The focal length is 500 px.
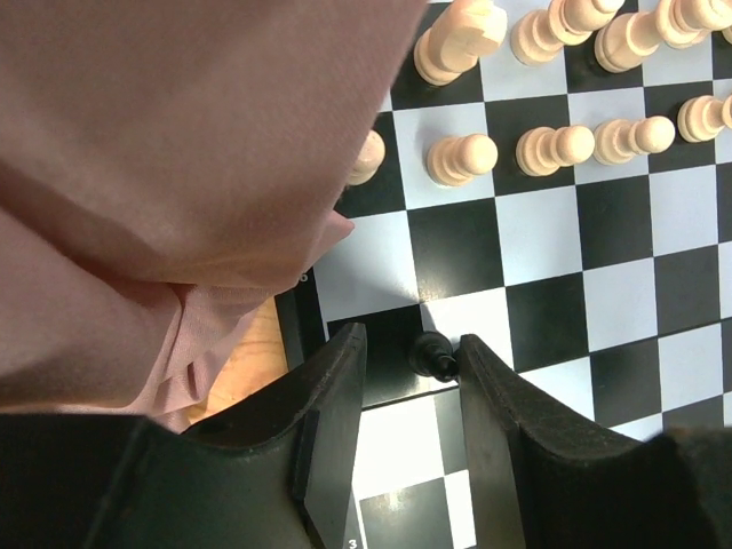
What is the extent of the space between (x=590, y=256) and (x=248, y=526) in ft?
0.515

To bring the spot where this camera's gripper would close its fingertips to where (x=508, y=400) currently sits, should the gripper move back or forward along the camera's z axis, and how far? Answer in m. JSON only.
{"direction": "back", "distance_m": 0.061}

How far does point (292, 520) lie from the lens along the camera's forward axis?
0.214 ft

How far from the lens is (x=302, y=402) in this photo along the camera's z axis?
0.089m

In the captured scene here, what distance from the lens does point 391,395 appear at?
0.169 meters

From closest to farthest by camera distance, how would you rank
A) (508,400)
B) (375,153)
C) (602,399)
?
(508,400) → (375,153) → (602,399)

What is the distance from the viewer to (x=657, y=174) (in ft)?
0.578

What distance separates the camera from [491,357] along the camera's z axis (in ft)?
0.379

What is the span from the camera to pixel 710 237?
0.603ft

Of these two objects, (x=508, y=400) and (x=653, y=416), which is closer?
(x=508, y=400)

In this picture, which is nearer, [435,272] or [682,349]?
[435,272]

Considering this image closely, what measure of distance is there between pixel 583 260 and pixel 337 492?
125 millimetres

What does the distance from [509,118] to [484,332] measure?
0.243 ft

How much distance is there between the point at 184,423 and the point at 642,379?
6.66 inches

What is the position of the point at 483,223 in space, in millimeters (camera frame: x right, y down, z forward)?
(40, -17, 167)

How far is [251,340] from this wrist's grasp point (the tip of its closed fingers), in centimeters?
5.9

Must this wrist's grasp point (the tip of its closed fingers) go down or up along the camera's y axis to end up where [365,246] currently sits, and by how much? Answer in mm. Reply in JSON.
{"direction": "up", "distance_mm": 29}

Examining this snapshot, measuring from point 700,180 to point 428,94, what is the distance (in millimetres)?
114

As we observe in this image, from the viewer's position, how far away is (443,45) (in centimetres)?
13.3

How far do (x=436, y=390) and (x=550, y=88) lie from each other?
0.112 m

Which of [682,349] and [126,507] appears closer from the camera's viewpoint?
[126,507]

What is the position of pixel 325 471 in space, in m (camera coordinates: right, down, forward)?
(-0.007, 0.033, 0.084)

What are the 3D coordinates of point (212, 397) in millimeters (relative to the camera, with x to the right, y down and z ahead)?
(-53, 42, 175)

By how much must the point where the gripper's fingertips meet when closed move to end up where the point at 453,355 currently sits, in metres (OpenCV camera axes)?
(0.016, 0.007, 0.016)

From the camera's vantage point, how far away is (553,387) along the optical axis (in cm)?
17.9

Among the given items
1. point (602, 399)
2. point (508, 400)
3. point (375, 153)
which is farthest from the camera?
point (602, 399)

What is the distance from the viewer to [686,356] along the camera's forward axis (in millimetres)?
189
